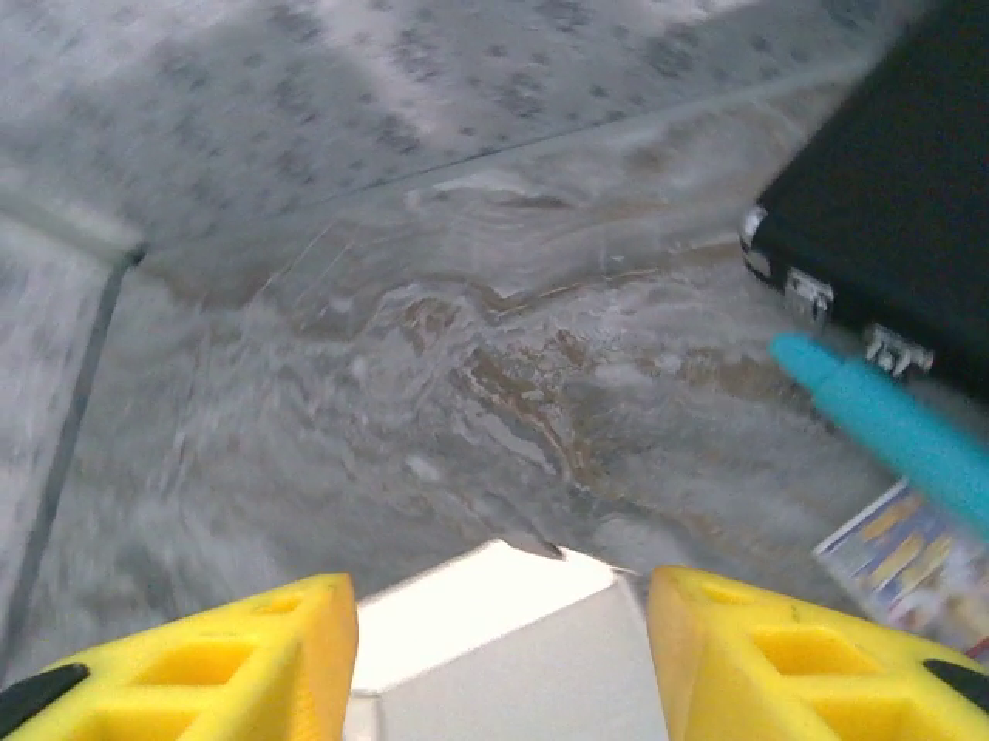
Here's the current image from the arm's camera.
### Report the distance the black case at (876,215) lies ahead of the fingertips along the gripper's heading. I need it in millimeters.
234

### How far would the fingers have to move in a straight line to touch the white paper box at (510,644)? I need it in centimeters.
30.7

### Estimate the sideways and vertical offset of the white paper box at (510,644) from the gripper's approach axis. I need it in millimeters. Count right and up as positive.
+8, -238

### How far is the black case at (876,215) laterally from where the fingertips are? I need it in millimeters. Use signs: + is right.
+190

